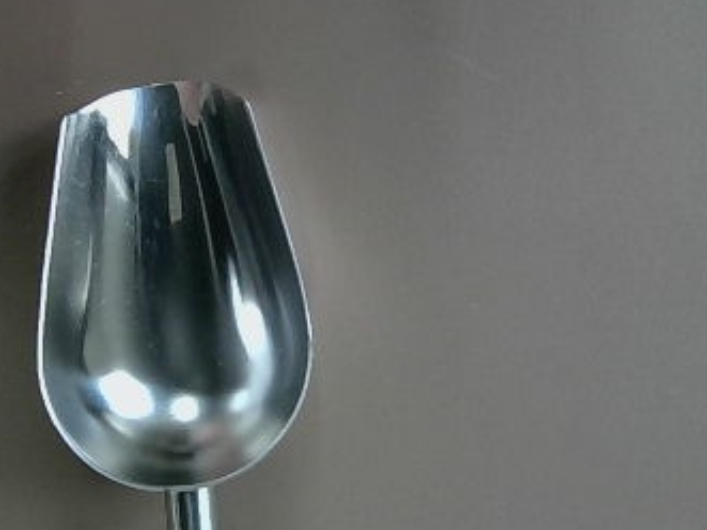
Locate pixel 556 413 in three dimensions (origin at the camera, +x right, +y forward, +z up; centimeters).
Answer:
(7.6, 37.9, -5.6)

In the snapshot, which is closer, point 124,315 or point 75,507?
point 124,315

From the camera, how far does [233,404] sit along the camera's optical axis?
14.01 inches

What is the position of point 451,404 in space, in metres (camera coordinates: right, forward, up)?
(0.037, 0.379, -0.053)

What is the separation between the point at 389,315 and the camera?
0.377 metres

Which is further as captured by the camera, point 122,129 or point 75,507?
point 75,507

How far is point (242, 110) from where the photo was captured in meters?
0.350

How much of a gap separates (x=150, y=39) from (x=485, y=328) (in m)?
0.167

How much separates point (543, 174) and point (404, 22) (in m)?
0.075

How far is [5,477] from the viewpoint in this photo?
0.385 metres

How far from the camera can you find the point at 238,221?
353 mm

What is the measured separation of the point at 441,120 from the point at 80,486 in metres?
0.200

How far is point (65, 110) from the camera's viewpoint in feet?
1.225

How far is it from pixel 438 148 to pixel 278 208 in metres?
0.068

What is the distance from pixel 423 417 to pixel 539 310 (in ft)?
0.193

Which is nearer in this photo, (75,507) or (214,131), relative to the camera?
(214,131)

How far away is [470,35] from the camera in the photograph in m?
0.369

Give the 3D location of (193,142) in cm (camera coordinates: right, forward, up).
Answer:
(-5.9, 36.0, 4.5)

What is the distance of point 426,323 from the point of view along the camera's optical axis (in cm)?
37.7

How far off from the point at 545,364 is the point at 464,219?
2.46 inches

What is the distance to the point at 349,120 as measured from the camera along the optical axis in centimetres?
37.2
